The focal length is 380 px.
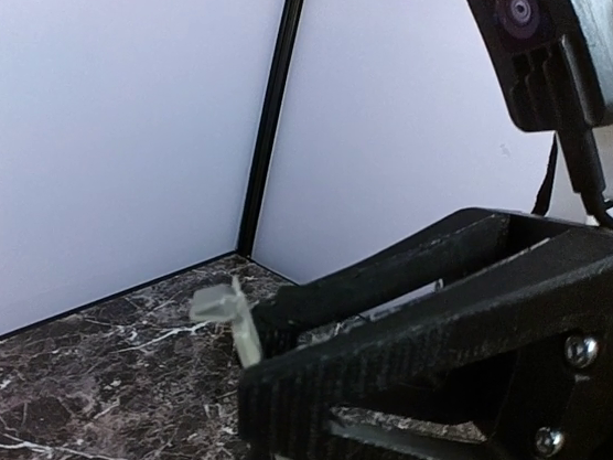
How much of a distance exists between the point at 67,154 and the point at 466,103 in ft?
2.222

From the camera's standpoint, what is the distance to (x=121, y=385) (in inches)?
17.02

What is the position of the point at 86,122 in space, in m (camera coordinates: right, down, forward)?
(-0.325, -0.160, 0.480)

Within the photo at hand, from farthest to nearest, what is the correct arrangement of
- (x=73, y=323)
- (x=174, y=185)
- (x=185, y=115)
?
(x=174, y=185) > (x=185, y=115) > (x=73, y=323)

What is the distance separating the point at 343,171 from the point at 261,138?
0.209m

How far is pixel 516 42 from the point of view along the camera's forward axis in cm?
7.3

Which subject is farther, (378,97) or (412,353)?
(378,97)

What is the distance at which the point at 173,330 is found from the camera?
57.0 cm

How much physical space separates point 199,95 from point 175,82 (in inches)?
2.56

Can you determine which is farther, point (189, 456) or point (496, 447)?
point (189, 456)

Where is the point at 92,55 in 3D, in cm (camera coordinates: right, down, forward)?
(-30.5, -25.2, 44.2)

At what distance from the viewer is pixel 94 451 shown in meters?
0.326

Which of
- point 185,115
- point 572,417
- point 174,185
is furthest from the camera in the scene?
point 174,185

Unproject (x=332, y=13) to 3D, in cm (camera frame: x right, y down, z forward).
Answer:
(6.1, -46.5, 72.5)

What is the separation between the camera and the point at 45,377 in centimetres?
39.3

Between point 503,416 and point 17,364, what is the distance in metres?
0.564

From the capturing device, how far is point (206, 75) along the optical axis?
0.650m

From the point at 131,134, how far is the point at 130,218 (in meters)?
0.153

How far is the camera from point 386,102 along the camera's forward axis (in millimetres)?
714

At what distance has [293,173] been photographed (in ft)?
2.827

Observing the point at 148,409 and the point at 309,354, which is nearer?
the point at 309,354

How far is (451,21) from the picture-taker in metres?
0.604

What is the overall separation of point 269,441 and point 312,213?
0.798 meters
